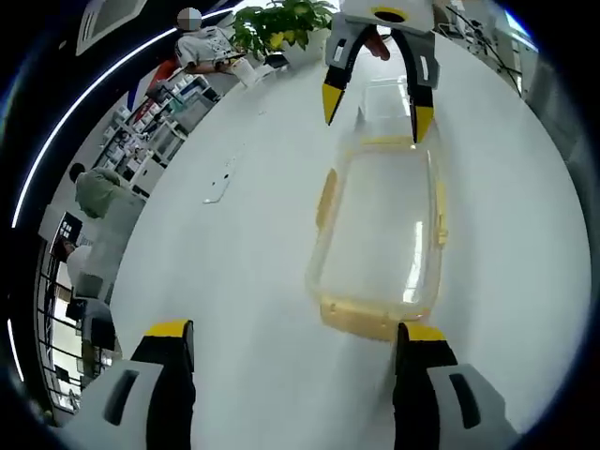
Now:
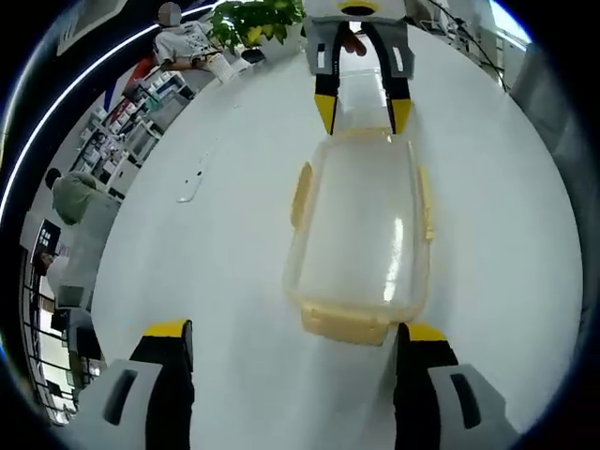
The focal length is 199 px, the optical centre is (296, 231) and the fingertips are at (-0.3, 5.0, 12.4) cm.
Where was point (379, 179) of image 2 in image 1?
[399, 186]
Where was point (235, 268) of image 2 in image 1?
[259, 268]
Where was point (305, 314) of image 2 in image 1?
[324, 308]
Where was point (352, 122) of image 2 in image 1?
[375, 131]
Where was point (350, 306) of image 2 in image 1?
[365, 302]
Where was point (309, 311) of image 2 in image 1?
[328, 306]
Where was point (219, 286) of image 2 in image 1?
[242, 285]
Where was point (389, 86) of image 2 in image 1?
[414, 93]
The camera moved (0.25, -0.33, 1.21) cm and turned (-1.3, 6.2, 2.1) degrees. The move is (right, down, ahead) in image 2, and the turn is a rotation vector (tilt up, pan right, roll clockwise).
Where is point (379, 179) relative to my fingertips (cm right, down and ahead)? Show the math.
Match in image 1: (399, 186)
Lens distortion: too large to triangulate
Depth by eye ≈ 16.7 cm
Right of the camera ≈ 7.6 cm
Down from the camera ≈ -4.8 cm
Offset = (right, down, depth) − fingertips = (7.6, -4.8, 16.7) − (-0.3, 5.0, 12.4) = (7.9, -9.8, 4.3) cm
Is that point where the fingertips would close? no
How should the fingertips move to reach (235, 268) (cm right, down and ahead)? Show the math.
Match in image 1: (259, 268)
Lens distortion: small
With the camera's turn undone = (259, 268) rotated by (1.3, -6.2, -2.1) degrees = (238, 266)
Parallax in x = 238 − 235 = 3 px, too small to triangulate
Depth by eye ≈ 19.0 cm
Right of the camera ≈ -6.1 cm
Down from the camera ≈ 3.7 cm
Offset = (right, down, depth) − fingertips = (-6.1, 3.7, 19.0) − (-0.3, 5.0, 12.4) = (-5.8, -1.3, 6.6) cm
Is that point where the fingertips would close? no
